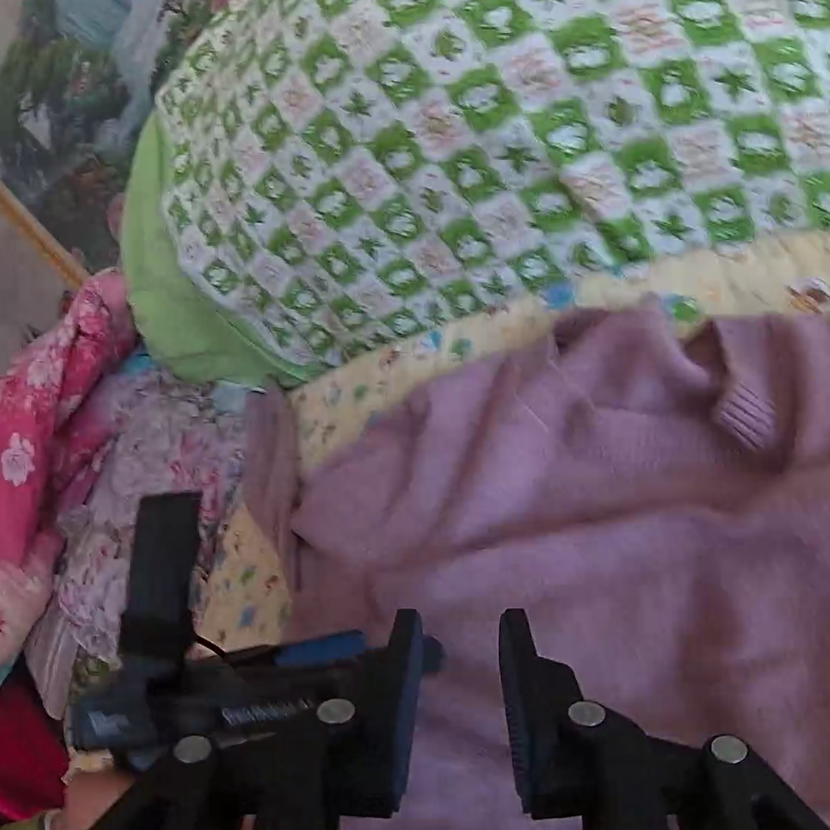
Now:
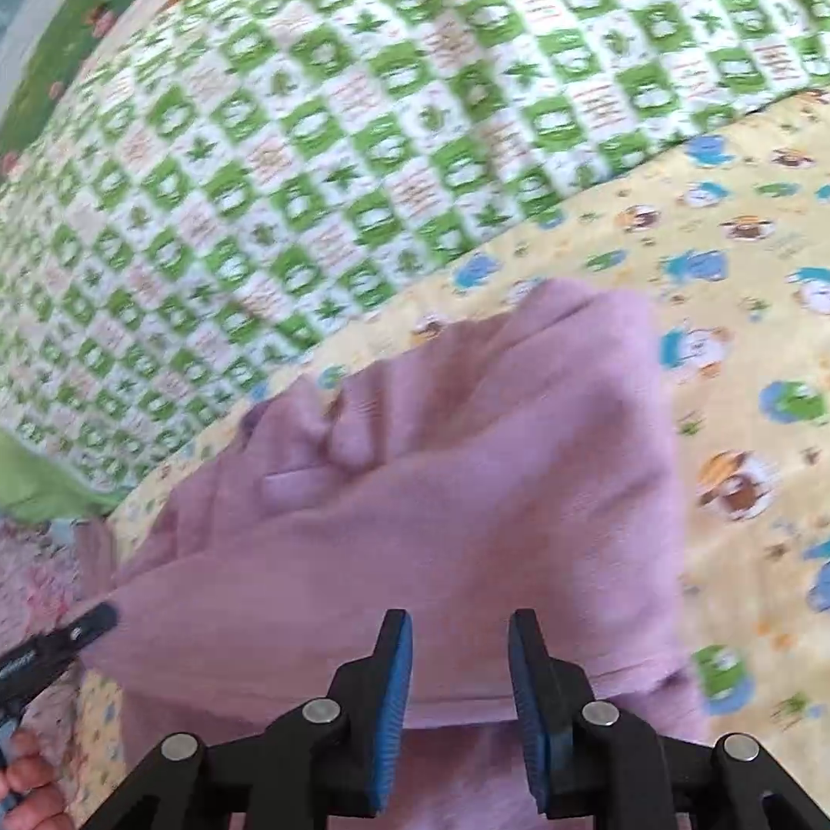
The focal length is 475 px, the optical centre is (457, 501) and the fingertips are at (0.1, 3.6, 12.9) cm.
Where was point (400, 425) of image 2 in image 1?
[823, 414]
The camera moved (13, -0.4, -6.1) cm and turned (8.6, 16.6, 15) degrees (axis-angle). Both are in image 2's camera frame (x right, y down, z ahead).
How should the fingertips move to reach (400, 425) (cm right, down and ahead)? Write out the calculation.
Same point in image 1: (823, 414)
Lens distortion: too large to triangulate
Depth by eye ≈ 26.5 cm
Right of the camera = (x - centre x) * depth / focal length = (400 - 457) * 26.5 / 475 = -3.2 cm
Down from the camera = (y - centre y) * depth / focal length = (425 - 501) * 26.5 / 475 = -4.2 cm
Offset = (right, down, depth) - fingertips = (-3.2, -4.2, 26.5) - (0.1, 3.6, 12.9) = (-3.3, -7.8, 13.6) cm
Would the fingertips close on that exact spot? no
